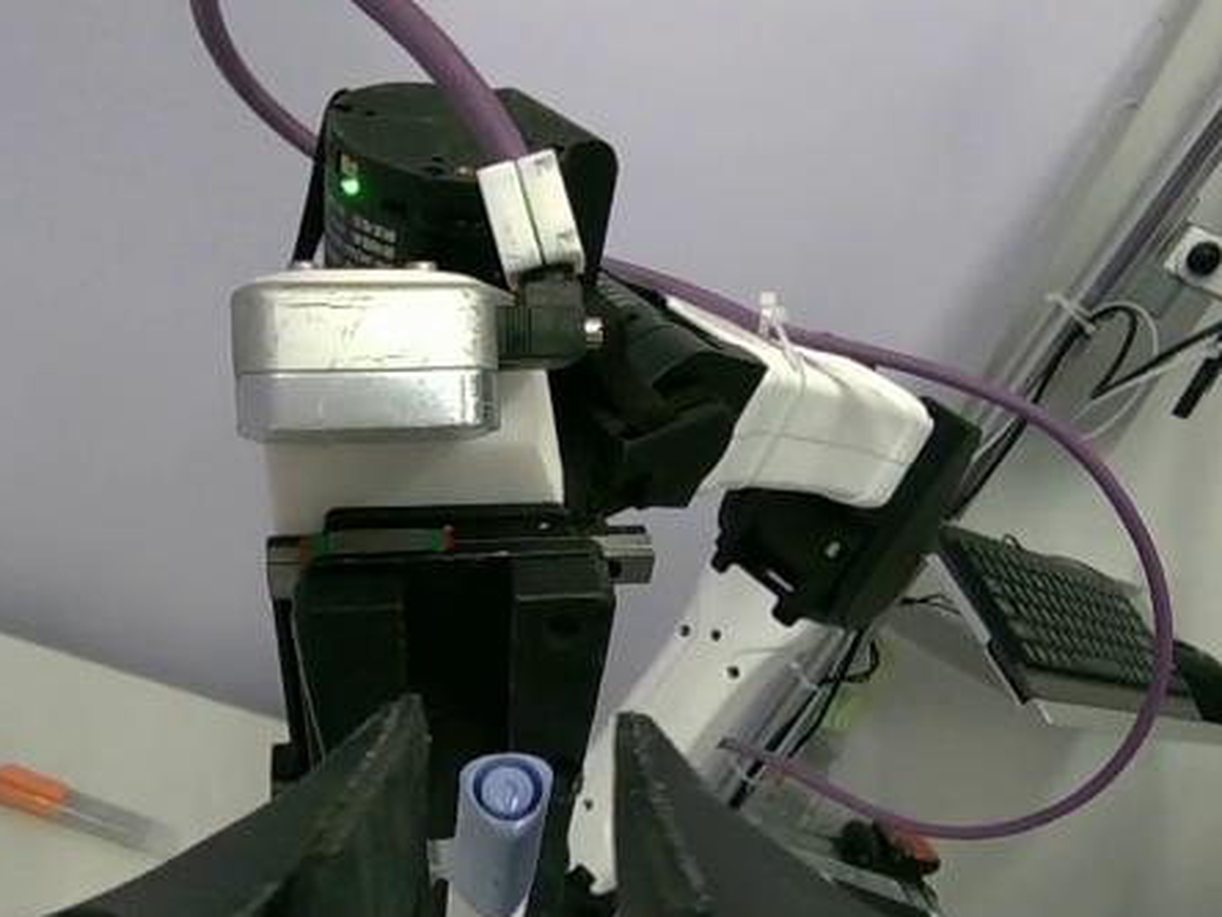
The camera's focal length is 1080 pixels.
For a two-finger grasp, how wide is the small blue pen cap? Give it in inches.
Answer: 0.4 inches.
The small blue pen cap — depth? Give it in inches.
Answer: 5.6 inches.
